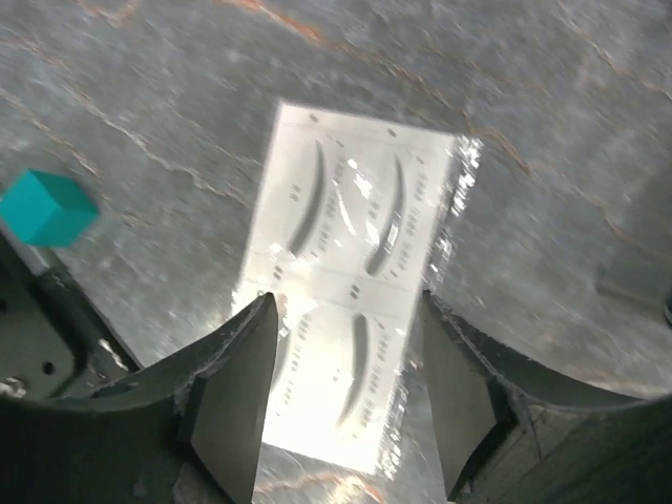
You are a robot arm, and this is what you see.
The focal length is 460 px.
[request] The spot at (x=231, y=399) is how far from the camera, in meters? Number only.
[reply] 0.095
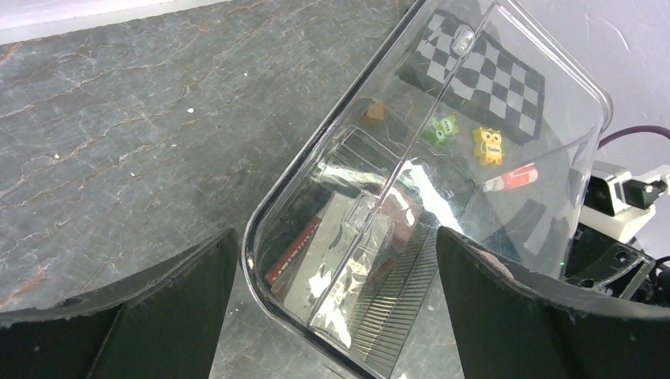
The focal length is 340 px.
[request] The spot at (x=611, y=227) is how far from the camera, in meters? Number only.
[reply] 0.303
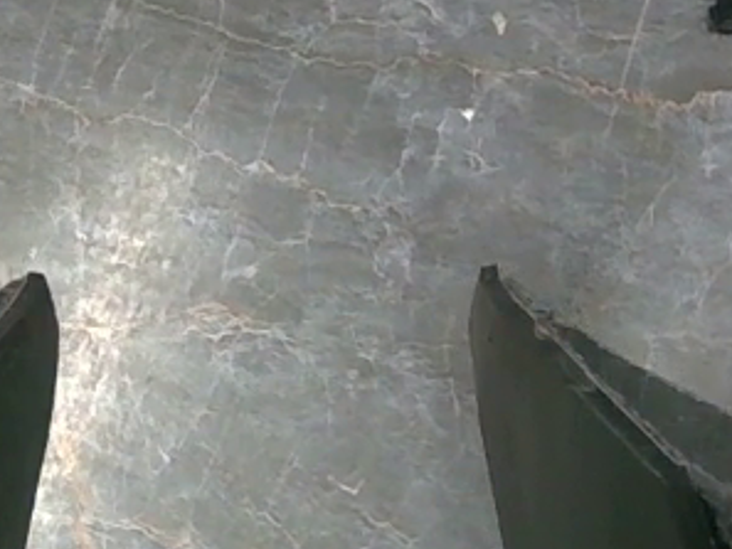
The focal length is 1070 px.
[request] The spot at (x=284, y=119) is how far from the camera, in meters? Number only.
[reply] 0.273
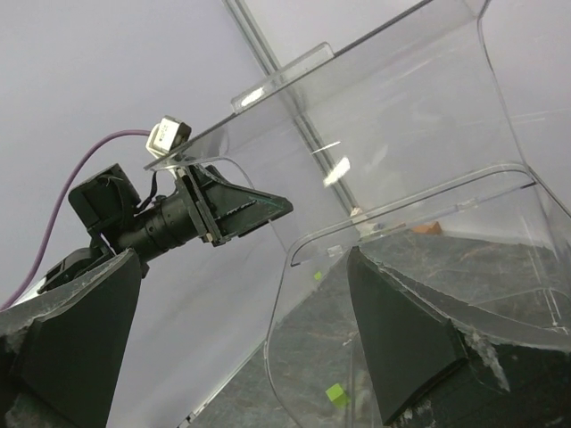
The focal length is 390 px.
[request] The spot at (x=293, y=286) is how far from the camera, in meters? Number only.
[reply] 1.002
